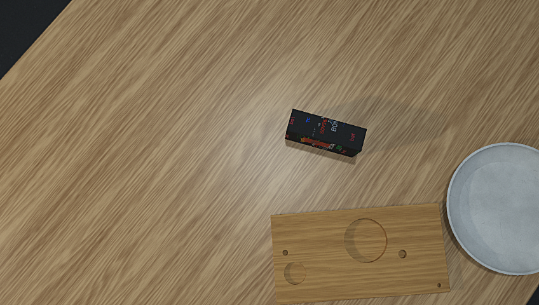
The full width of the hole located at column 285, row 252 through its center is 0.006 m.
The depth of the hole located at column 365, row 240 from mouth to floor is 0.007 m.
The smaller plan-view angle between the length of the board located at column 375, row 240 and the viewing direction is 87 deg.
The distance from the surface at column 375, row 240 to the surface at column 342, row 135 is 0.124 m.
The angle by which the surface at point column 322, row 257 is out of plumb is 90 deg.
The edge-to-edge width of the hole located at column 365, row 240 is 0.047 m.
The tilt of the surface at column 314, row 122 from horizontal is 0 deg.
